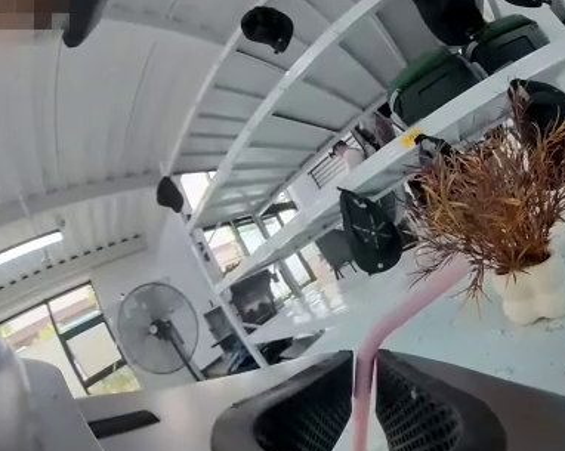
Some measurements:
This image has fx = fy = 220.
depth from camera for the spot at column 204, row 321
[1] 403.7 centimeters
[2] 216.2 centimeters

[1] 403.7 centimeters

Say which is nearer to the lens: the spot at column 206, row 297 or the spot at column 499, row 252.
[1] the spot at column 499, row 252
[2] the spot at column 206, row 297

[1] the spot at column 499, row 252

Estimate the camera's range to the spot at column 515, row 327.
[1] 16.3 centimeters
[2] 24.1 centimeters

[1] 16.3 centimeters

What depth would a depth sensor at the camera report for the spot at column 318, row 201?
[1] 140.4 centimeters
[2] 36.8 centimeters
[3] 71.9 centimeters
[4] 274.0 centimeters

[3] 71.9 centimeters

